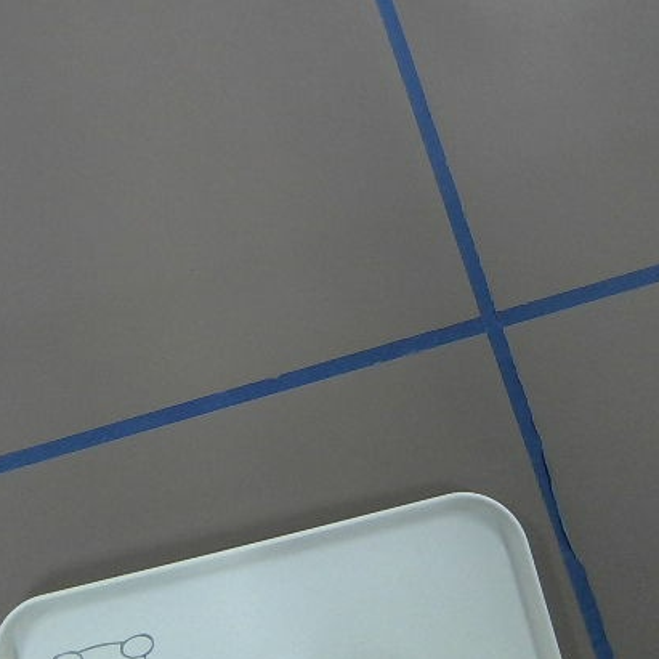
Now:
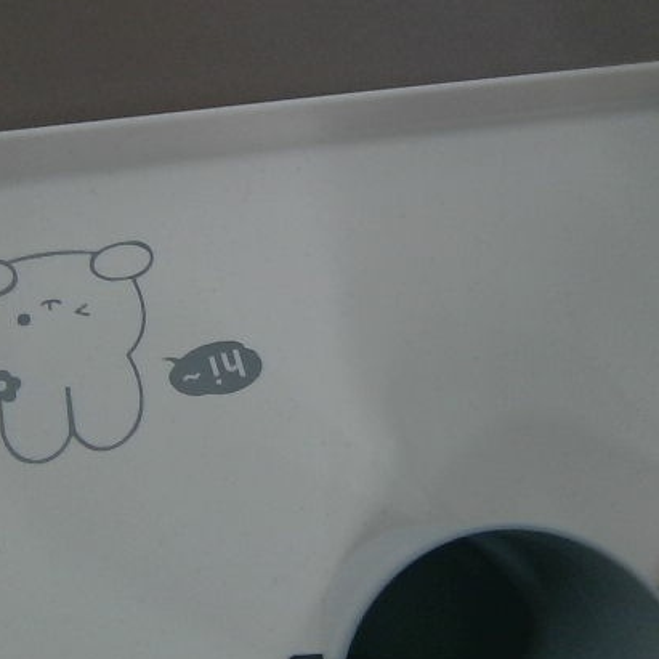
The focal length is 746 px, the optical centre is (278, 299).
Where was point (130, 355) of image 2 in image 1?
out of view
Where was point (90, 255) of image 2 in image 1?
[120, 644]
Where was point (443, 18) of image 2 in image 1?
[313, 466]
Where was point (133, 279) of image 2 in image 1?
[144, 657]
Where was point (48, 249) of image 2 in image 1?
[98, 642]
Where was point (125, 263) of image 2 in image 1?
[139, 647]
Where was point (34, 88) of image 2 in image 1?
[82, 543]
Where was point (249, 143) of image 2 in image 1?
[201, 568]
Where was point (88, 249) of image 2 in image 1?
[119, 641]
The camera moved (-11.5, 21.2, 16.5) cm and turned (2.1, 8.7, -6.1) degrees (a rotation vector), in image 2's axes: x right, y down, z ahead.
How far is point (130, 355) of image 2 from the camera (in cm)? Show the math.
Match in image 1: out of view, so can't triangulate
Depth by eye ≈ 22.8 cm
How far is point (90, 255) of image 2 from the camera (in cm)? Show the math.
Match in image 1: (120, 644)
Lens distortion: small
Without the rotation = (120, 644) rotated by (-2.1, -8.7, 6.1) degrees = (-48, 670)
Disparity in y = 670 − 255 = 415 px
Pixels from centre = 670 − 299 = 371 px
Depth = (focal length × move down − pixels from centre × move ahead) ÷ disparity = (746 × 21.2 − 371 × 16.5) ÷ 415 = (15815.2 − 6121.5) ÷ 415 = 9693.7 ÷ 415 = 23.4 cm
